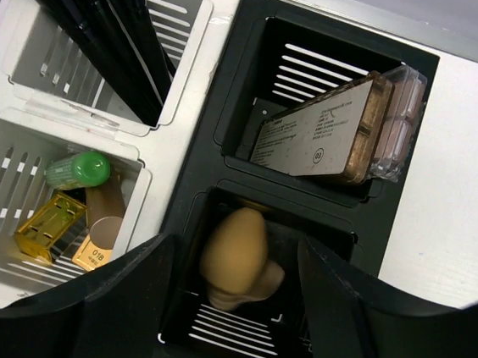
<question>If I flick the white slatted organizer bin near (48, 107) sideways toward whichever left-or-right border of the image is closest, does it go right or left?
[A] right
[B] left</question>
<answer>B</answer>
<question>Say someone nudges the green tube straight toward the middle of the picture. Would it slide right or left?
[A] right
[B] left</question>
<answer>A</answer>
